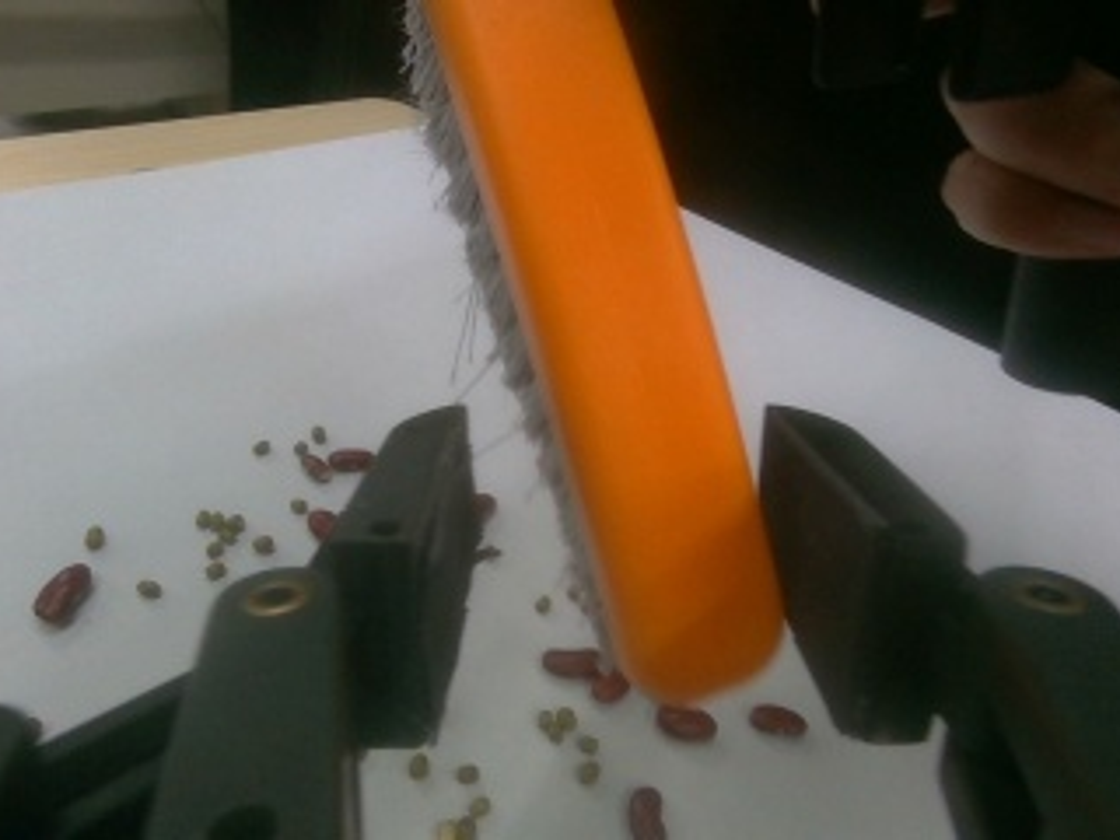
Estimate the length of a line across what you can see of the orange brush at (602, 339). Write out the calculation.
Actual size ~ 2.3 cm
Opposite edges: (534, 360), (708, 308)
Size in the image = sqrt((708 - 534)**2 + (360 - 308)**2) = 182 px
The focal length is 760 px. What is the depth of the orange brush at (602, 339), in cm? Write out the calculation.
Distance = focal length * actual size / size in the image = 760 * 2.3 / 182 = 9.6 cm
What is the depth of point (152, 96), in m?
1.40
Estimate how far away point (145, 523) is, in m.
0.21
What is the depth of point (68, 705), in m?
0.17
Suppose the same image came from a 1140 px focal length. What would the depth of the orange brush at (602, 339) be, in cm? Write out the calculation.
Distance = focal length * actual size / size in the image = 1140 * 2.3 / 182 = 14.4 cm
